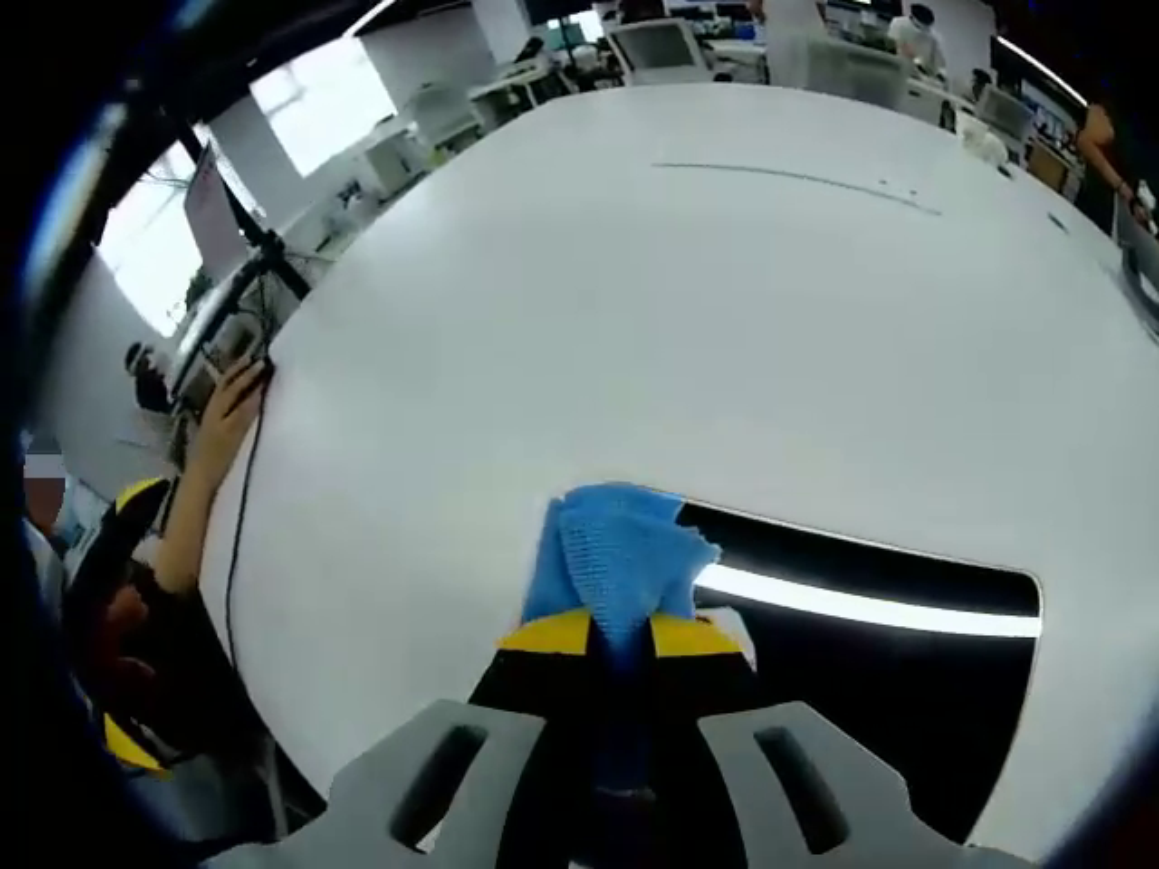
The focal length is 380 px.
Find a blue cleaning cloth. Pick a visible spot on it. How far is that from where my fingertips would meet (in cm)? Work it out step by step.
Where the fingertips would meet: at (634, 599), depth ≈ 12.8 cm
Blue cleaning cloth: at (618, 560), depth ≈ 10.4 cm
Forward = object depth - fingertip depth = 10.4 - 12.8 = -2.4 cm
Right of the fingertips ≈ -0.7 cm
Down from the fingertips ≈ -2.2 cm
Straight-line distance = √(forward² + right² + down²) = √((-2.4)² + (-0.7)² + (-2.2)²) = 3.3 cm
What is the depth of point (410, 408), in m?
0.211
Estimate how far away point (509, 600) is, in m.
0.144
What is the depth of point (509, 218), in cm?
30.6
